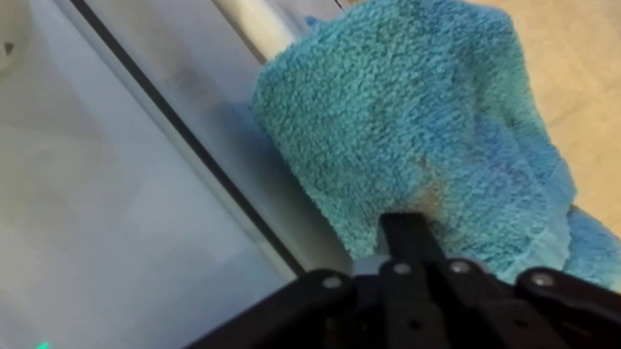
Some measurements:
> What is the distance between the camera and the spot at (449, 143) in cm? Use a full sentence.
In this image, the depth of the spot at (449, 143) is roughly 16.6 cm.
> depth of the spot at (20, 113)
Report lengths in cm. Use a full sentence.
The camera sees the spot at (20, 113) at a depth of 11.9 cm.
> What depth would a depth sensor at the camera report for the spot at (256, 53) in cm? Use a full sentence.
Judging by eye, the spot at (256, 53) is 18.1 cm from the camera.
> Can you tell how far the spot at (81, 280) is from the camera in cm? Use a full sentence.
Looking through the camera, the spot at (81, 280) is about 10.9 cm away.
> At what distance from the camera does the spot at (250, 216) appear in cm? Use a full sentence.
Measured from the camera, the spot at (250, 216) is 18.0 cm away.
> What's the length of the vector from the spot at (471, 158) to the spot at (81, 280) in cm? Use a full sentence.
A string stretched from the spot at (471, 158) to the spot at (81, 280) would measure 12.5 cm.
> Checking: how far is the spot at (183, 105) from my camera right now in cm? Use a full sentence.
The depth of the spot at (183, 105) is 18.8 cm.
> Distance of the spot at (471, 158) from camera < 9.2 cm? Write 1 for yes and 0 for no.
0
